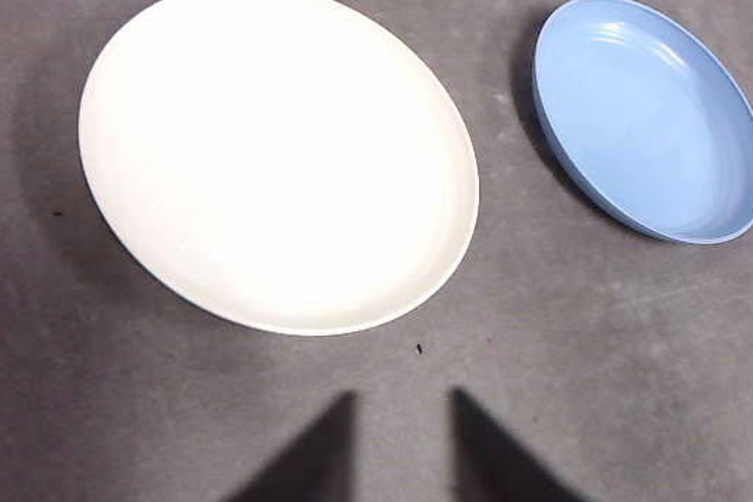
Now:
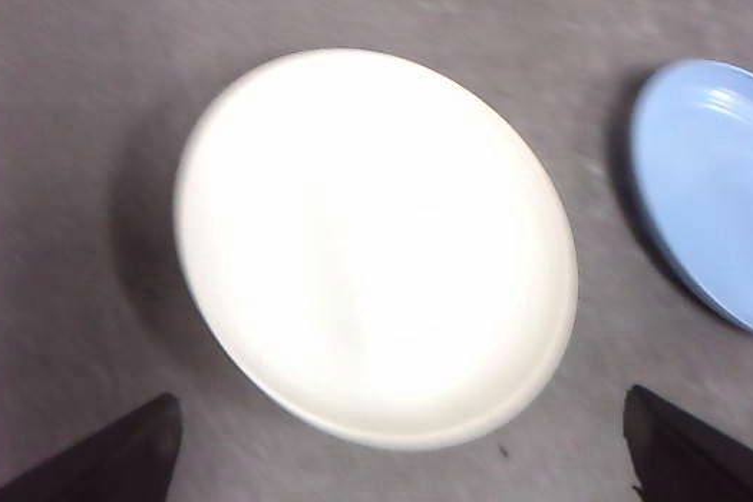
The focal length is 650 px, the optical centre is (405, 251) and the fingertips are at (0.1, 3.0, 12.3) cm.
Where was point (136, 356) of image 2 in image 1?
[45, 270]
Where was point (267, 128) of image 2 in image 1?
[172, 55]
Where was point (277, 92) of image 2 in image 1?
[180, 20]
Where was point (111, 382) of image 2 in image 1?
[19, 294]
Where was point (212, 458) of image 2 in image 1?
[127, 362]
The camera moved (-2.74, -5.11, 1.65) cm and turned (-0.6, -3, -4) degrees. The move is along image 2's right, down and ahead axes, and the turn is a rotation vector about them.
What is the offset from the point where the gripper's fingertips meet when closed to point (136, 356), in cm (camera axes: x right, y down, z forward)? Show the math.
Same point in image 1: (45, 270)
Lens distortion: small
Without the rotation = (45, 270) rotated by (0.6, 3, 4) degrees = (88, 239)
Shift in y = 239 − 356 = -117 px
Pixels from centre = 239 − 251 = -12 px
Depth = (focal length × move down − pixels from centre × move ahead) ÷ shift = (650 × (-5.11) − (-12) × 1.65) ÷ (-117) = (-3321.5 − (-19.8)) ÷ (-117) = -3301.7 ÷ (-117) = 28.2 cm
Right of the camera = (x − centre x) × depth ÷ focal length = (136 − 405) × 28.2 ÷ 650 = -11.7 cm
Down from the camera = (y − centre y) × depth ÷ focal length = (356 − 251) × 28.2 ÷ 650 = 4.6 cm
Offset = (right, down, depth) − fingertips = (-11.7, 4.6, 28.2) − (0.1, 3.0, 12.3) = (-11.8, 1.6, 15.9) cm
Between the fingers? no
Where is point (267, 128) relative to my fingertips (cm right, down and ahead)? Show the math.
Same point in image 1: (172, 55)
Lens distortion: small
Without the rotation = (172, 55) rotated by (0.6, 3, 4) degrees = (223, 36)
Shift in y = 36 − 128 = -92 px
Pixels from centre = 36 − 251 = -215 px
Depth = (focal length × move down − pixels from centre × move ahead) ÷ shift = (650 × (-5.11) − (-215) × 1.65) ÷ (-92) = (-3321.5 − (-354.75)) ÷ (-92) = -2966.75 ÷ (-92) = 32.2 cm
Right of the camera = (x − centre x) × depth ÷ focal length = (267 − 405) × 32.2 ÷ 650 = -6.8 cm
Down from the camera = (y − centre y) × depth ÷ focal length = (128 − 251) × 32.2 ÷ 650 = -6.1 cm
Offset = (right, down, depth) − fingertips = (-6.8, -6.1, 32.2) − (0.1, 3.0, 12.3) = (-6.9, -9.1, 19.9) cm
Between the fingers? no
